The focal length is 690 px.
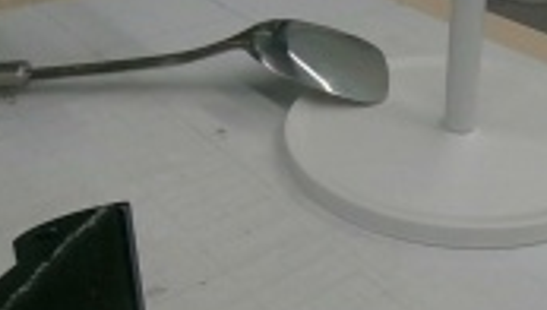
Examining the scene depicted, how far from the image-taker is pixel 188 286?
319 millimetres

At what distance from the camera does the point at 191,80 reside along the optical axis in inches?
20.20

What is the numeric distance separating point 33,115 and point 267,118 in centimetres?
15.2

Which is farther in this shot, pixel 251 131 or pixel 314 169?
pixel 251 131

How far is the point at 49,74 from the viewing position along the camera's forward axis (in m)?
0.515

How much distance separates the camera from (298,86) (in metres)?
0.494

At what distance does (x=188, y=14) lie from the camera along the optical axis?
64.3 centimetres

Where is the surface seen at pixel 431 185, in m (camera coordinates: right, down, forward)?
(0.083, 0.016, 0.354)

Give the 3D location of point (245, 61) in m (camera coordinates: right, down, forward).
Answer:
(-0.019, -0.070, 0.538)

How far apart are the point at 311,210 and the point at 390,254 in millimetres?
55

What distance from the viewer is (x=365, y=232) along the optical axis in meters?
0.340

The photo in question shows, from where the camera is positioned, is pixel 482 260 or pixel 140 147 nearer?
pixel 482 260

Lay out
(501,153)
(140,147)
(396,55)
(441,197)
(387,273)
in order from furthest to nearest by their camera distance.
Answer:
(396,55), (140,147), (501,153), (441,197), (387,273)

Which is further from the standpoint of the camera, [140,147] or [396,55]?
[396,55]

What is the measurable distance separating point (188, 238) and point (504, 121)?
0.200 m

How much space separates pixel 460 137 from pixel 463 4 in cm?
7.8

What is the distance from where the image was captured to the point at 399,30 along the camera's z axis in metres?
0.582

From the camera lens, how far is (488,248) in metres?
0.321

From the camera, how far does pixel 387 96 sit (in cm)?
44.6

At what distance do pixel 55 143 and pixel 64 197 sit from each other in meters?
0.063

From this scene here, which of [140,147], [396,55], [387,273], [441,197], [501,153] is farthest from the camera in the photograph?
[396,55]

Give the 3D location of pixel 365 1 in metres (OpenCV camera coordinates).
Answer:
(0.088, -0.144, 0.653)

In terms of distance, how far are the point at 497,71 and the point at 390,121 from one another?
0.109 metres
